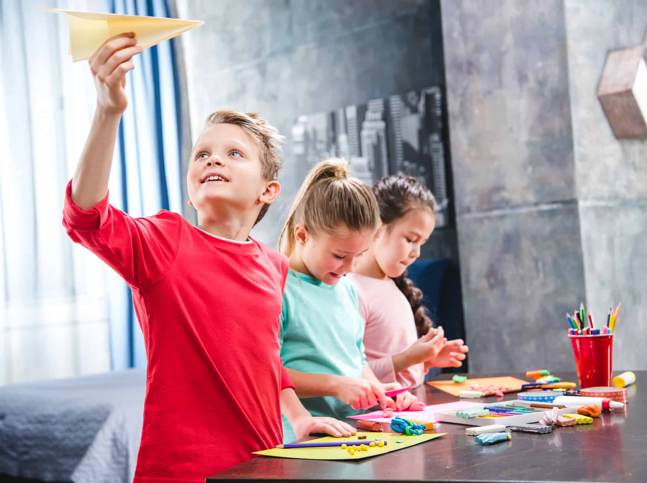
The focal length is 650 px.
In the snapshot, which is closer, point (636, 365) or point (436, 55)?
point (636, 365)

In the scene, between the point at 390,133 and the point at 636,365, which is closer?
the point at 636,365

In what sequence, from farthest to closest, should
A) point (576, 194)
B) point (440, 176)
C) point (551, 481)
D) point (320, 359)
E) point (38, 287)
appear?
point (38, 287) > point (440, 176) > point (576, 194) > point (320, 359) > point (551, 481)

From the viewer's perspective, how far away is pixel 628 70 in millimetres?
2277

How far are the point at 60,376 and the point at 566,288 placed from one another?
272 cm

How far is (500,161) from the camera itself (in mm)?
2484

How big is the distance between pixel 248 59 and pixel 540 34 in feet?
6.56

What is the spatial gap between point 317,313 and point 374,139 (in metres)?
2.03

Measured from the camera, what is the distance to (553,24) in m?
2.32

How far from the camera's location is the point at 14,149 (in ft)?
11.2

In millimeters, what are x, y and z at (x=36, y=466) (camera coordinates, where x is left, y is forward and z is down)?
(930, 2111, 731)

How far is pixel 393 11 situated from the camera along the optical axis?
3.16m

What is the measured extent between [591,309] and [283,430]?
4.85 feet

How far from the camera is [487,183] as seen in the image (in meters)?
2.53

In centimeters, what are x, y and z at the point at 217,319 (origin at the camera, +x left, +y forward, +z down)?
(16, 98, 12)

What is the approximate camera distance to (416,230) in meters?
1.77

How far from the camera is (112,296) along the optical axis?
375 centimetres

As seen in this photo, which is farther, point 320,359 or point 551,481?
point 320,359

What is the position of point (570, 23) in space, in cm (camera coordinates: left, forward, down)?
(-87, 230, -77)

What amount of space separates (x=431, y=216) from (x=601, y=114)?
951 mm

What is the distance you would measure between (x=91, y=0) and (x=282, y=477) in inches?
151

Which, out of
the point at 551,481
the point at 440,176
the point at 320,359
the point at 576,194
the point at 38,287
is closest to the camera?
the point at 551,481

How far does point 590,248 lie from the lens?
2287 millimetres
